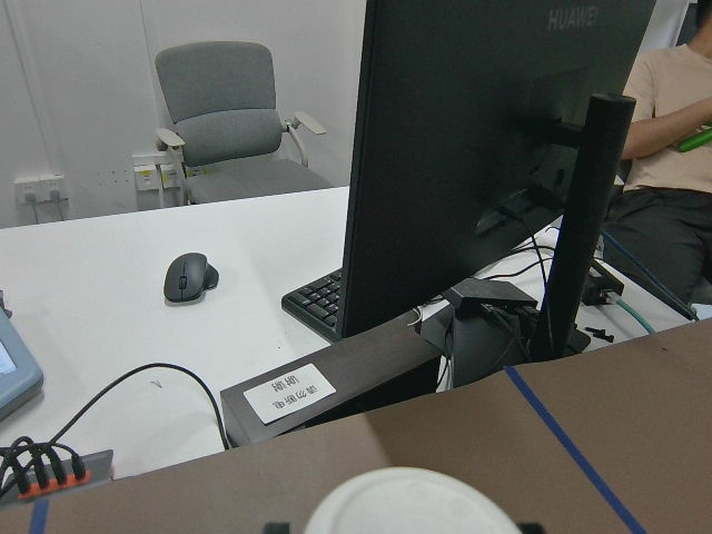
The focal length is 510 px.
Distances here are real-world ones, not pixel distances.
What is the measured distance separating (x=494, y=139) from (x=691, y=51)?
1491 millimetres

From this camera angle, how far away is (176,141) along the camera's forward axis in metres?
1.709

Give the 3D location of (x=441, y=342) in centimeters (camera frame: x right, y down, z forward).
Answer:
(11.0, 10.1, 67.6)

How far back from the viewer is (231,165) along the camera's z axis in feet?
6.725

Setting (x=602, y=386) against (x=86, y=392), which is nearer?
(x=602, y=386)

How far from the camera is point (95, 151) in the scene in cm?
202.5

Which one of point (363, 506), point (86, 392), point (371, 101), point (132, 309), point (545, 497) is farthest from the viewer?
point (132, 309)

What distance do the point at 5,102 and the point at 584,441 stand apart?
214.6cm

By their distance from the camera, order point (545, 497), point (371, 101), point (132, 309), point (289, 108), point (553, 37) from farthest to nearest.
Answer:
point (289, 108), point (132, 309), point (553, 37), point (545, 497), point (371, 101)

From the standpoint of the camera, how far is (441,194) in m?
0.463

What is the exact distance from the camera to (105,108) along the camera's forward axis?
77.26 inches

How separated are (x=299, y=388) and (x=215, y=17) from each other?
1859 millimetres

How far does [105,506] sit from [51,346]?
1.208 ft

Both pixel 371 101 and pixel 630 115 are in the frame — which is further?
pixel 630 115

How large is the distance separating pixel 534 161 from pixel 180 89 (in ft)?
5.272

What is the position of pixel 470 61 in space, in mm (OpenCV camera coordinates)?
(88, -159, 403)

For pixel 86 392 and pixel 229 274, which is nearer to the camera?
pixel 86 392

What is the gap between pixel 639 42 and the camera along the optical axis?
25.66 inches

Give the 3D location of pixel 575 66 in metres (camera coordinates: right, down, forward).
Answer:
(0.225, -0.205, 0.529)

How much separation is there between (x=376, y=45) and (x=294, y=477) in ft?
1.036

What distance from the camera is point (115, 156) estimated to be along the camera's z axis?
6.759 ft

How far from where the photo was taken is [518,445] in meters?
0.424

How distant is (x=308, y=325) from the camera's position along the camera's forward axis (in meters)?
0.709
